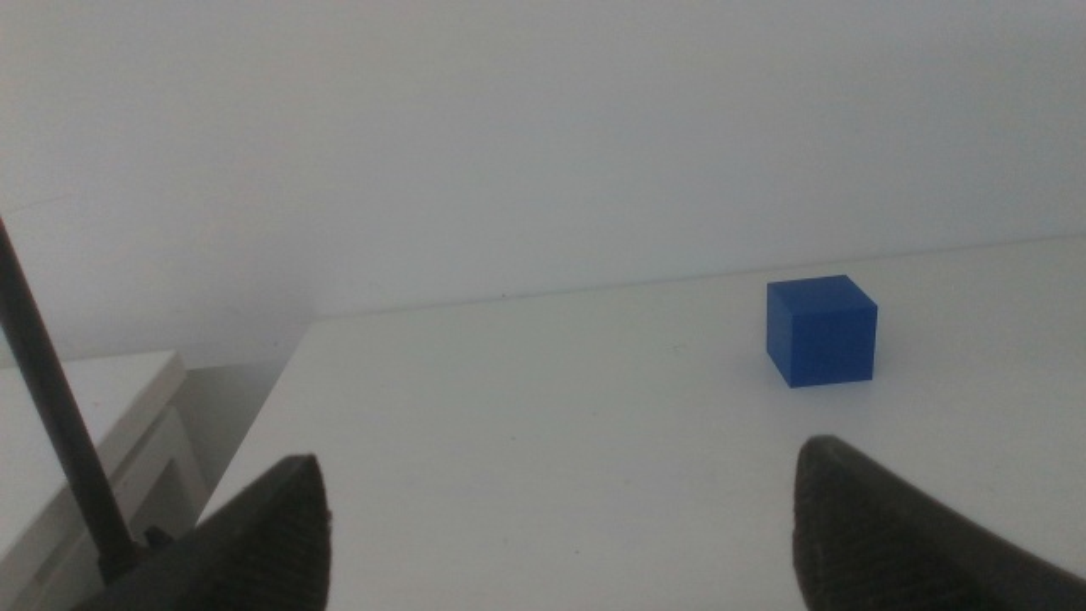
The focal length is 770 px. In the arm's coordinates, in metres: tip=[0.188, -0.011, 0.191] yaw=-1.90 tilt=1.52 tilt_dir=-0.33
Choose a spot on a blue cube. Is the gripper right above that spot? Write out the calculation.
Blue cube: at (822, 331)
Going straight down, the gripper lands: below the image
Offset right in the image: about 0.154 m
Offset up in the image: about 0.318 m
Image right, in the arm's axes = (cos(yaw), sin(yaw)) = (cos(-1.90), sin(-1.90)) = (-0.323, -0.946)
Image up, in the arm's axes = (-sin(yaw), cos(yaw)) = (0.946, -0.323)
Move = offset right * image right + offset up * image up = 0.154 * (-0.323, -0.946) + 0.318 * (0.946, -0.323) = (0.251, -0.248) m
New position = tip + move = (0.188, -0.011) + (0.251, -0.248) = (0.439, -0.259) m
Distance to move = sqrt(0.251^2 + (-0.248)^2) = 0.353 m
Lined up (within 0.02 m)? 0.353 >= 0.02, so no
